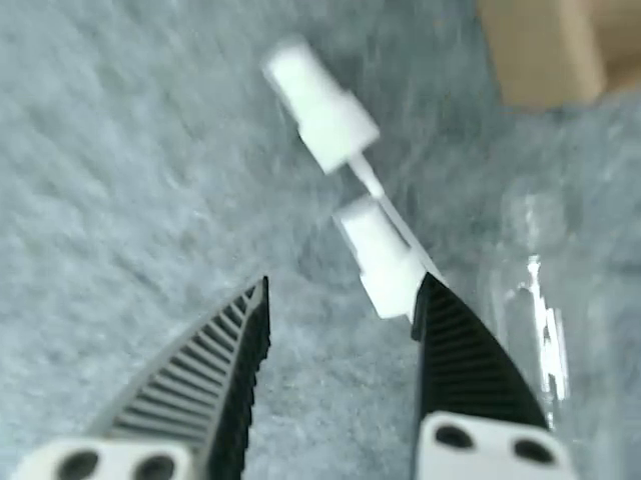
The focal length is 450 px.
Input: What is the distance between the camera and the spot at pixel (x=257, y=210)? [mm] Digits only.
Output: 170
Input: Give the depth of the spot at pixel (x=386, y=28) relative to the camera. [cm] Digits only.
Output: 15.7
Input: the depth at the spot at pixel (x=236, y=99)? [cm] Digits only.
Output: 16.3
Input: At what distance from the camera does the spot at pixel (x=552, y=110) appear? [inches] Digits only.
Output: 6.3
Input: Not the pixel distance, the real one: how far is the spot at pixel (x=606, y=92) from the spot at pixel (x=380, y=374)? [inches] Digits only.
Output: 4.9
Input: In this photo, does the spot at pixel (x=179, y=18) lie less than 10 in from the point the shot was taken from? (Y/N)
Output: Y
